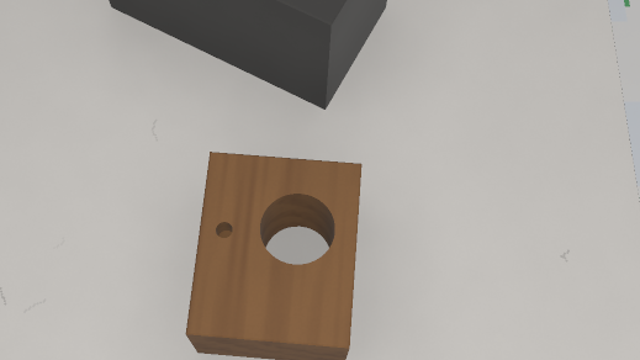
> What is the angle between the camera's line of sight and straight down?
23 deg
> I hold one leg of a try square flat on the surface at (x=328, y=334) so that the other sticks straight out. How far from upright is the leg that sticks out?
0 deg
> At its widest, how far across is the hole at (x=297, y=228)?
0.024 meters
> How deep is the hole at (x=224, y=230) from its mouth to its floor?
0.008 meters
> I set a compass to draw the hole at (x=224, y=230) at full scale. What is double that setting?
0.005 meters
